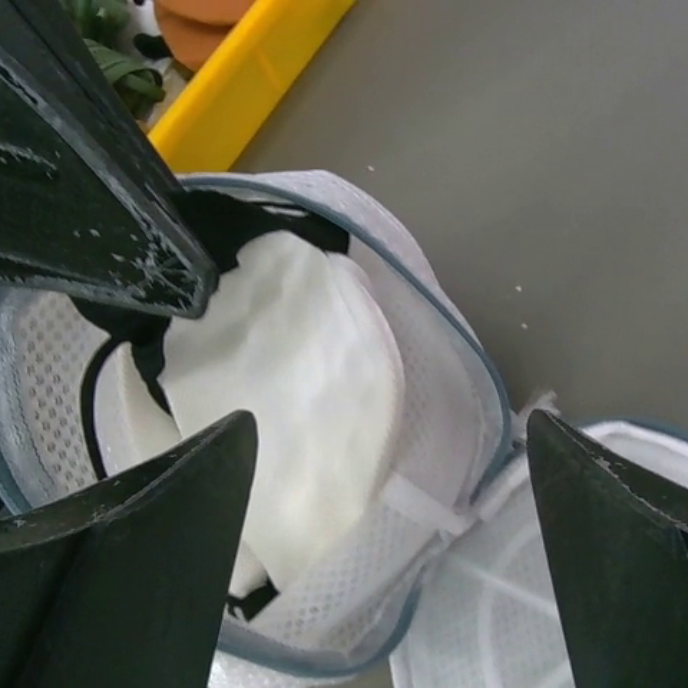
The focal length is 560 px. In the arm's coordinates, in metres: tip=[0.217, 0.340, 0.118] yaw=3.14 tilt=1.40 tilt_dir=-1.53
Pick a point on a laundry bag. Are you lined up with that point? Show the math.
Laundry bag: pixel (337, 622)
Where the gripper would land if it went straight down: (426, 469)
Offset right in the picture ~ -0.033 m
Offset up in the picture ~ -0.044 m
Picture right, in the arm's axes = (cos(yaw), sin(yaw)) = (cos(3.14), sin(3.14)) = (-1.000, 0.002)
Picture up, in the arm's axes = (-sin(yaw), cos(yaw)) = (-0.002, -1.000)
Move = offset right * picture right + offset up * picture up = -0.033 * (-1.000, 0.002) + (-0.044) * (-0.002, -1.000) = (0.033, 0.044) m
New position = tip + move = (0.217, 0.340) + (0.033, 0.044) = (0.250, 0.384) m
Distance to move = sqrt(0.033**2 + 0.044**2) = 0.055 m
Lined up (within 0.02 m)? 0.055 >= 0.02, so no
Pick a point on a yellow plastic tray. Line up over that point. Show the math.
Yellow plastic tray: pixel (202, 132)
Where the gripper would land if it went straight down: (426, 469)
Offset right in the picture ~ -0.138 m
Offset up in the picture ~ 0.228 m
Picture right, in the arm's axes = (cos(yaw), sin(yaw)) = (cos(3.14), sin(3.14)) = (-1.000, 0.002)
Picture up, in the arm's axes = (-sin(yaw), cos(yaw)) = (-0.002, -1.000)
Move = offset right * picture right + offset up * picture up = -0.138 * (-1.000, 0.002) + 0.228 * (-0.002, -1.000) = (0.138, -0.228) m
New position = tip + move = (0.217, 0.340) + (0.138, -0.228) = (0.355, 0.112) m
Distance to move = sqrt(0.138**2 + (-0.228)**2) = 0.267 m
Lined up already (within 0.02 m)? 0.267 >= 0.02, so no
